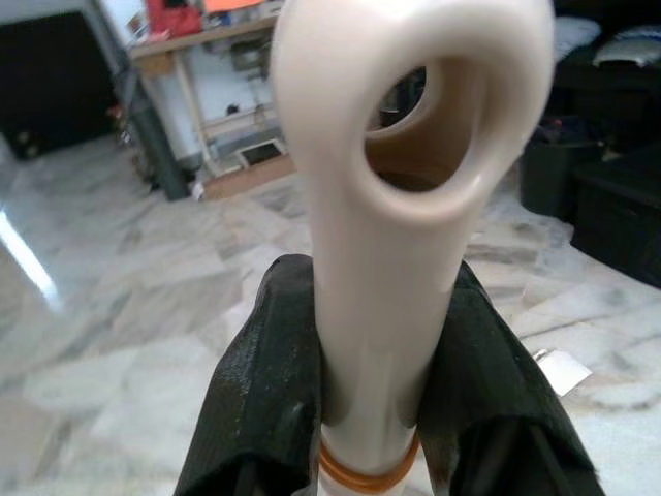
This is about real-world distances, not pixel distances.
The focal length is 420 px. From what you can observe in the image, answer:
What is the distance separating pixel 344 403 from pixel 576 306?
4.009 ft

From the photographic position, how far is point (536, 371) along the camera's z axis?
0.221ft

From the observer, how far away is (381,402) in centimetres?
7.0

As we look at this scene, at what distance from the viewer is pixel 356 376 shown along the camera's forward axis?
0.066 meters

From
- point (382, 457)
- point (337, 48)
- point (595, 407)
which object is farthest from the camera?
point (595, 407)

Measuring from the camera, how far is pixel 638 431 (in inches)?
32.99

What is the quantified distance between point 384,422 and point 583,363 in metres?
1.083

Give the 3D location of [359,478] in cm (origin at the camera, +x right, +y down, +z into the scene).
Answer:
(0.5, 4.6, 8.3)

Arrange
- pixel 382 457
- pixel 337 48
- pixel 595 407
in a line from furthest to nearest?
pixel 595 407 > pixel 382 457 > pixel 337 48

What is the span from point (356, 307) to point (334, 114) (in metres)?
0.028

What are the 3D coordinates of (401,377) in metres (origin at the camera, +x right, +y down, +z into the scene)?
(0.011, 0.021, 0.067)

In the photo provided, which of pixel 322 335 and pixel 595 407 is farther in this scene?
pixel 595 407

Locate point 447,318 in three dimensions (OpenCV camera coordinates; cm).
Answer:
(1.9, 1.3, 7.2)

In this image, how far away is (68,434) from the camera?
1046 mm

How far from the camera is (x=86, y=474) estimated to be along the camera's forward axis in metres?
0.944

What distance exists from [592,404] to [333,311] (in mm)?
1047

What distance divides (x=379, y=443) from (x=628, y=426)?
1.021 metres

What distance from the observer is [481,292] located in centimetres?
7.8

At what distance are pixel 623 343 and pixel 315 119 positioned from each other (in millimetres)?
1177

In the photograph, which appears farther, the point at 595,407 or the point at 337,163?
the point at 595,407

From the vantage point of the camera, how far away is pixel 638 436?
83.1cm

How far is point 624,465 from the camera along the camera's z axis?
31.43 inches
